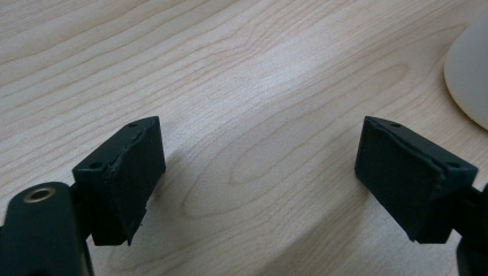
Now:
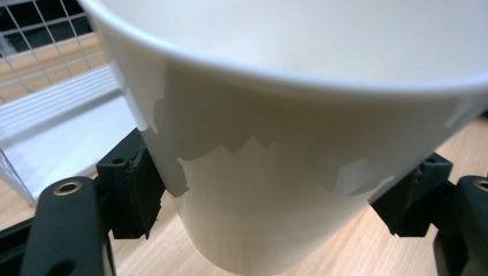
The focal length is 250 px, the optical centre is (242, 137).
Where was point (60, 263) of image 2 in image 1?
on the gripper
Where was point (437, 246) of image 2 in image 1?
on the gripper
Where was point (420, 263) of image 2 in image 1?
out of view
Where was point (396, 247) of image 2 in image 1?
out of view
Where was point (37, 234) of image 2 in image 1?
on the gripper
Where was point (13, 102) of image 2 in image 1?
out of view
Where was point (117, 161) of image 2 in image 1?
on the gripper
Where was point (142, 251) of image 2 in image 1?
out of view
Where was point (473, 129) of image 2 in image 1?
out of view
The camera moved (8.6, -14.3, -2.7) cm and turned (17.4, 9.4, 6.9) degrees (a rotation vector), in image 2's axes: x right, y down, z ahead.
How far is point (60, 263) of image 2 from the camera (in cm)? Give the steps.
In image 1: it moves with the camera, so can't triangulate
Depth ~ 4.8 cm
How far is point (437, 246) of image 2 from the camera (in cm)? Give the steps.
In image 1: it moves with the camera, so can't triangulate
Depth ~ 7.1 cm
